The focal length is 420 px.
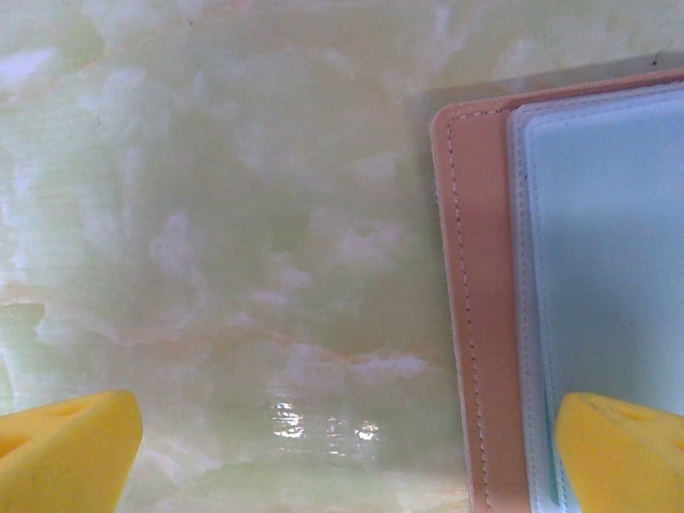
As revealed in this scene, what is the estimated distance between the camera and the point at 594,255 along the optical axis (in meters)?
0.088

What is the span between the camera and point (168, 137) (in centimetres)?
10.6

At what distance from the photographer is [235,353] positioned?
0.357 ft

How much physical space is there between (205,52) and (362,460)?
11.0 centimetres

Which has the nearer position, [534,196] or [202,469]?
[534,196]

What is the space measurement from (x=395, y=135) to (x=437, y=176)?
1.4cm

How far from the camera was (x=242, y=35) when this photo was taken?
101mm

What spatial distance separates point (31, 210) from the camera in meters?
0.111

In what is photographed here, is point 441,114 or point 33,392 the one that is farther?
point 33,392

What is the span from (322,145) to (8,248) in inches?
3.56

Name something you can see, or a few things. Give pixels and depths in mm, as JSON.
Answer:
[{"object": "card holder", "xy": [481, 322], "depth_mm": 97}]

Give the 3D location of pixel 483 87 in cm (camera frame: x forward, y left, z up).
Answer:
(9.7, -3.3, 3.9)

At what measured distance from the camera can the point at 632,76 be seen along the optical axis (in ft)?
0.304

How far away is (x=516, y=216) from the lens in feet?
0.291

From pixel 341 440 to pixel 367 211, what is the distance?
0.194 ft

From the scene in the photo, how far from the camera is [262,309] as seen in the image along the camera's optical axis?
0.351 feet

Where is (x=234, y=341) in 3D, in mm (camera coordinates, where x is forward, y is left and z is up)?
(109, 28, -22)
